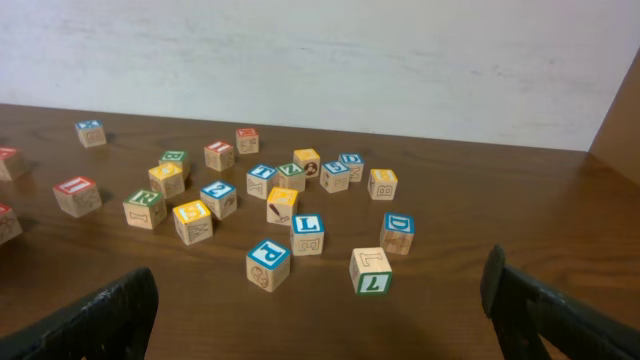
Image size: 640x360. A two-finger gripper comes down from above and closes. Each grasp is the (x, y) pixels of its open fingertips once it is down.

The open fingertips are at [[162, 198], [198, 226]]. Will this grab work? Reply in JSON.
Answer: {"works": false, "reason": "finger_hits_object"}

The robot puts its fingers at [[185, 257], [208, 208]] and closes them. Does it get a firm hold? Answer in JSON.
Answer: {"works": false, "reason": "blocked"}

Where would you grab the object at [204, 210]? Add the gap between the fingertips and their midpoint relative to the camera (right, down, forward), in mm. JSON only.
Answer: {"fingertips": [[154, 236], [232, 223]], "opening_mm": 79, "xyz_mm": [-129, 55, 344]}

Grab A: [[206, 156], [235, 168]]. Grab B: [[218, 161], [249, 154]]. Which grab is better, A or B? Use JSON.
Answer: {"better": "A", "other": "finger_hits_object"}

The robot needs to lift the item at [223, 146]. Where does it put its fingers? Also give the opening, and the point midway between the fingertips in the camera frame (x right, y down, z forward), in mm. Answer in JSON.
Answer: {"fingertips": [[198, 163], [241, 160]], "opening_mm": 60, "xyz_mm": [-140, -24, 471]}

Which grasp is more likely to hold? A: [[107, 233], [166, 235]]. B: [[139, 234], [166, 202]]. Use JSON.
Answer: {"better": "B", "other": "misses"}

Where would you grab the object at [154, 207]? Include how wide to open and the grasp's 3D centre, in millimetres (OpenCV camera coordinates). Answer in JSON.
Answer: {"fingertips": [[117, 220], [175, 211]], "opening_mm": 59, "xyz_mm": [-187, 41, 358]}

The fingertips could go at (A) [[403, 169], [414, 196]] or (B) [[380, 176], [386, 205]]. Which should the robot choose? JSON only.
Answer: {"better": "B", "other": "misses"}

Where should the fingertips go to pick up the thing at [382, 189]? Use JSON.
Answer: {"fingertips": [[361, 188], [399, 190]]}

